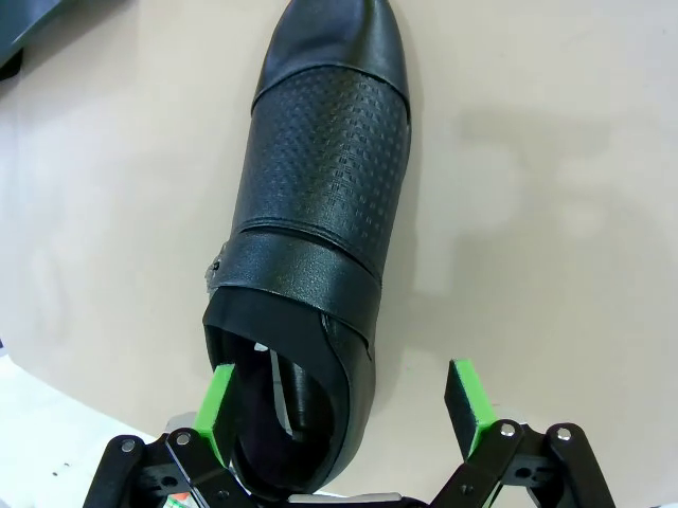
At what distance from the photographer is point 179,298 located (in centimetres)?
27.0

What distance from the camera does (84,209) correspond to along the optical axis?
0.944 feet

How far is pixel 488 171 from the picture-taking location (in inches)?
7.07

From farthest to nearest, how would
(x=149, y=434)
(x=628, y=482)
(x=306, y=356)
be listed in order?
(x=149, y=434) > (x=628, y=482) > (x=306, y=356)

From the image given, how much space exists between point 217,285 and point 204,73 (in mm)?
155

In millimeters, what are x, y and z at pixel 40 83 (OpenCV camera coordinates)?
(-308, -185, 278)

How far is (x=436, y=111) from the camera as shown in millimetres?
180

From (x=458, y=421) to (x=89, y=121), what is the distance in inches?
13.27

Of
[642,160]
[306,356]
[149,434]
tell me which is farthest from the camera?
[149,434]

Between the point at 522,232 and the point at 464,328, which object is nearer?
the point at 522,232

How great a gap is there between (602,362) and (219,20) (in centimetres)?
31.3

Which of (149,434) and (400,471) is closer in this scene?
(400,471)

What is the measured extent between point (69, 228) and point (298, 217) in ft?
0.960

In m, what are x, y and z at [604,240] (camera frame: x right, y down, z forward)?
(0.138, -0.011, 0.167)

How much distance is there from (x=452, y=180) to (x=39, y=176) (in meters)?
0.390

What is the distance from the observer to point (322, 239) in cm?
13.7

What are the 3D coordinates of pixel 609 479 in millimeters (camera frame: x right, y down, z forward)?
(194, 156, 193)

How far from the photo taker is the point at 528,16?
0.491ft

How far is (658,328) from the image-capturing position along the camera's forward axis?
164mm

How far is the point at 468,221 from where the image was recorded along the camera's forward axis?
0.622 ft

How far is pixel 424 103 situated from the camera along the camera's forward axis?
181 millimetres

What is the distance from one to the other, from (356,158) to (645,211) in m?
0.154

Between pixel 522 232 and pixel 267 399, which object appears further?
pixel 522 232
